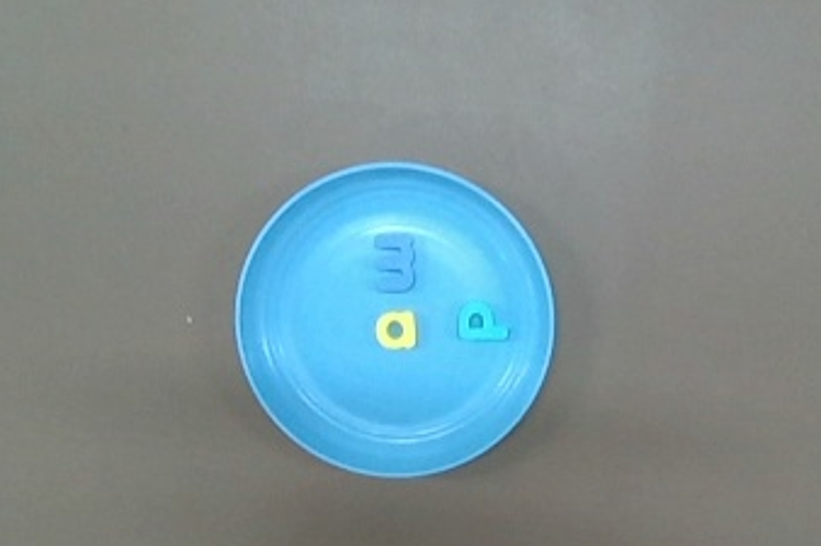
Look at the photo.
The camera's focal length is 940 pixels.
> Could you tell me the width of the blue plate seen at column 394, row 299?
around 197 millimeters
